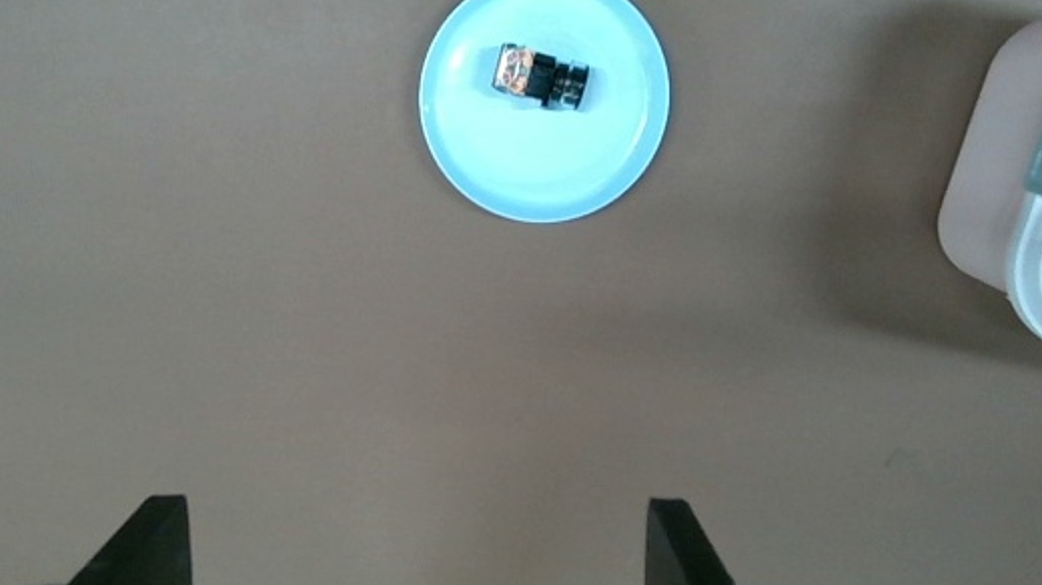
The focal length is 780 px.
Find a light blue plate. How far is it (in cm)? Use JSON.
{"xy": [534, 163], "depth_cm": 60.0}
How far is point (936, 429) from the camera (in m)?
0.63
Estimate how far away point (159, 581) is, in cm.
13.6
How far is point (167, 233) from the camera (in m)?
0.63
